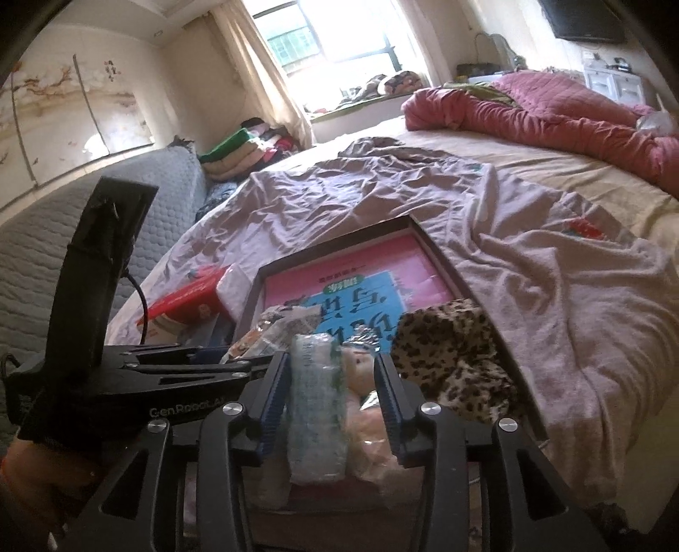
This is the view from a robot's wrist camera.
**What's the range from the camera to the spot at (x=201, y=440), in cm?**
approx. 5.9 centimeters

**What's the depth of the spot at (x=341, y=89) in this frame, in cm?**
approx. 273.0 centimeters

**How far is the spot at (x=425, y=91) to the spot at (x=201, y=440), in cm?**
approx. 126.5 centimeters

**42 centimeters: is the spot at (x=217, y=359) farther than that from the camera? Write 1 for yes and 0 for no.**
0

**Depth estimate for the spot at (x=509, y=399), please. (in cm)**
approx. 12.0 centimeters

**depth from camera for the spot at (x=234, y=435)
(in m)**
approx. 0.067 meters

